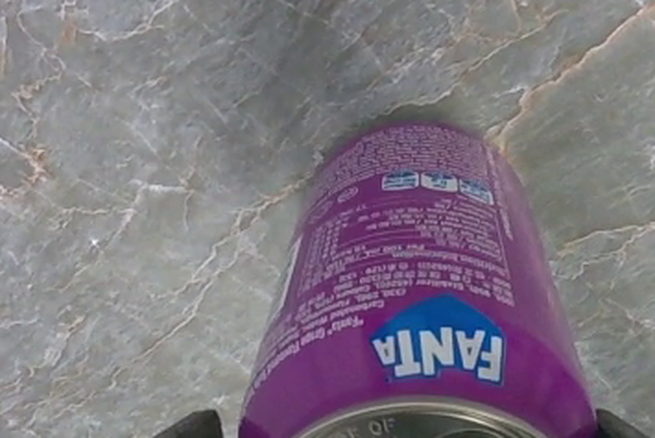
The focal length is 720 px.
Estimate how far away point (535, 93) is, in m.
0.19
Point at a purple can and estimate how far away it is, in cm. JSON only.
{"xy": [417, 433], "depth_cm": 11.0}
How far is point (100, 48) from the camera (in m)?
0.18
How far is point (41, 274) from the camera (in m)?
0.22
